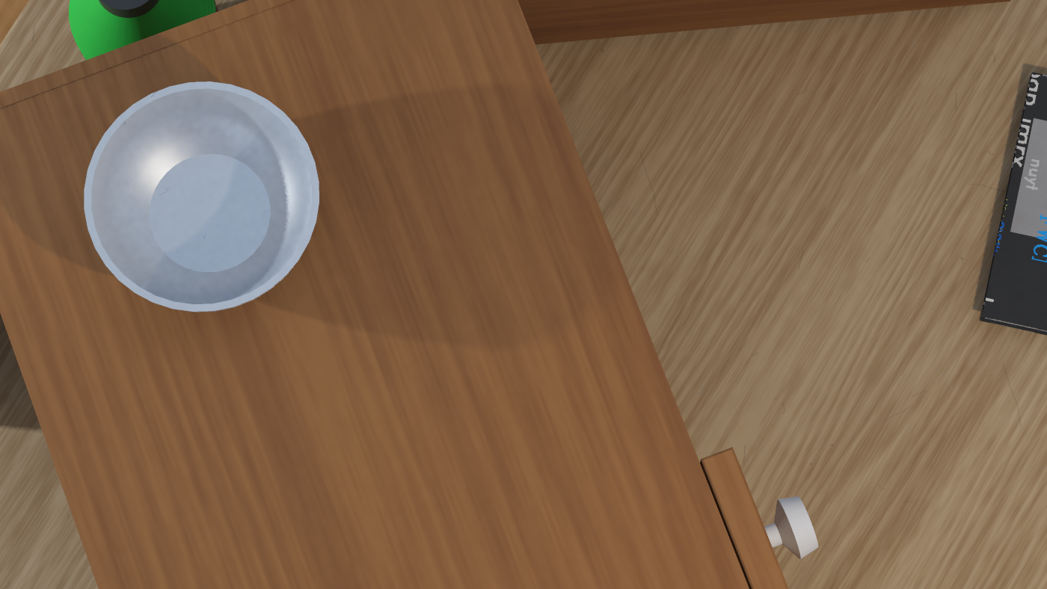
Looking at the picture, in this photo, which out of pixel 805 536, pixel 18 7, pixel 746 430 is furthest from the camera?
pixel 18 7

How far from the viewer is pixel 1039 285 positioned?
5.538 feet

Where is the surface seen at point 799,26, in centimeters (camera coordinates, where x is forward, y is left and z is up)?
(172.6, -13.2, 12.8)

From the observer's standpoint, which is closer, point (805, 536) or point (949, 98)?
point (805, 536)

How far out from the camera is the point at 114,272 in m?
1.459

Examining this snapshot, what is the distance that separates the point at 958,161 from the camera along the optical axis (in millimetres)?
1711

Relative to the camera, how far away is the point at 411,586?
1.468 m

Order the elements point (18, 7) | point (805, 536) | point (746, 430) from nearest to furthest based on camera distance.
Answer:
point (805, 536), point (746, 430), point (18, 7)

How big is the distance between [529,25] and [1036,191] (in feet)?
0.824

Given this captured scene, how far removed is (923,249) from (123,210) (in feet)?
1.360

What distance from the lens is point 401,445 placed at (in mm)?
1479

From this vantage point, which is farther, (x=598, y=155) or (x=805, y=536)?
(x=598, y=155)

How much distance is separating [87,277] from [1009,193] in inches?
18.00

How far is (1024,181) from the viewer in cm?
169.8

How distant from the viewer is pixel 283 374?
4.875 feet

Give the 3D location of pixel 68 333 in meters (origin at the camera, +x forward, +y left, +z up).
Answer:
(1.491, 0.188, -0.016)

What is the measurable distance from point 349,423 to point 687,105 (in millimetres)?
315

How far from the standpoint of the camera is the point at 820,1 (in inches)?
66.64

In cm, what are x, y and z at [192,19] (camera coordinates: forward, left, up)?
(159.3, 14.6, 12.2)

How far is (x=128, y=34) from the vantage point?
157.8 cm

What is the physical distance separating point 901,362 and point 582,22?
21.9 cm

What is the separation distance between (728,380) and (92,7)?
348 mm
